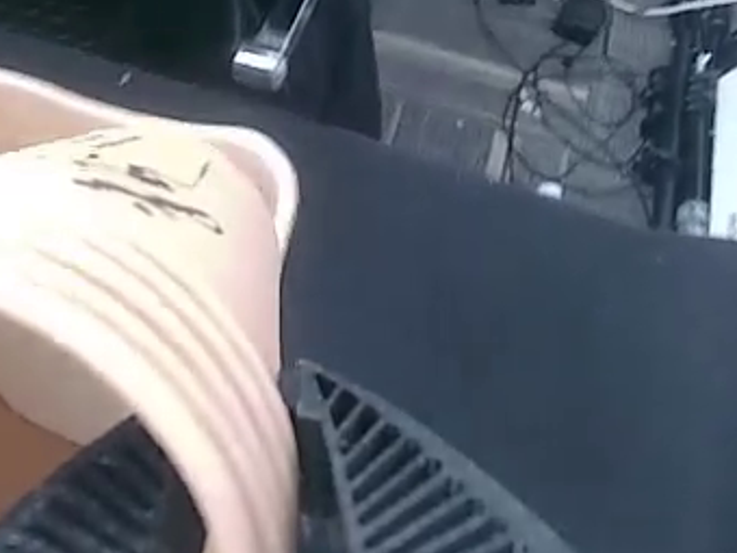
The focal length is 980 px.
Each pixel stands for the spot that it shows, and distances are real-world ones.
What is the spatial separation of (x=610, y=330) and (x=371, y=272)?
9.8 cm

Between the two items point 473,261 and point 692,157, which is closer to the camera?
point 473,261

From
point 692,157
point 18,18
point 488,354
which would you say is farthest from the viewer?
point 692,157

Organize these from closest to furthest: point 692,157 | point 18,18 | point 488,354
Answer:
point 488,354 < point 18,18 < point 692,157

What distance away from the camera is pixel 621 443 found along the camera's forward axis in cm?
38.0

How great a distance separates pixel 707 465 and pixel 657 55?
2.390ft

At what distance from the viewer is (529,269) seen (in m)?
0.41

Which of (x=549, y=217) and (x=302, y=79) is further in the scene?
(x=302, y=79)

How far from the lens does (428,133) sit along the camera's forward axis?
0.96 metres

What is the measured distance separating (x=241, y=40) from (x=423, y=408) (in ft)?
0.81

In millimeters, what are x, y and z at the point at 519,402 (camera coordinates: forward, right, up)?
(380, 57, -48)

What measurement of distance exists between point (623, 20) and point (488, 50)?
0.15 metres

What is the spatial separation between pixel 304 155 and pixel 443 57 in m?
0.61

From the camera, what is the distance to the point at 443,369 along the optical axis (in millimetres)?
380

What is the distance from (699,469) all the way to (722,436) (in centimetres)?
1.8

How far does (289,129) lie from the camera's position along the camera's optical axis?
0.41 m

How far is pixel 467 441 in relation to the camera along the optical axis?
1.212ft

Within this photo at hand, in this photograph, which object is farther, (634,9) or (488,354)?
(634,9)

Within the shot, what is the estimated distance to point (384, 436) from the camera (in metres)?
0.12

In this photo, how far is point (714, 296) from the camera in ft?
1.36

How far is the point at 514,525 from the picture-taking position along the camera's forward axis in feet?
0.33

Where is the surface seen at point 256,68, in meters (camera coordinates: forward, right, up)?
(0.518, -0.060, 0.111)

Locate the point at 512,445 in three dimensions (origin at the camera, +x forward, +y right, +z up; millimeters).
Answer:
(372, 53, -63)
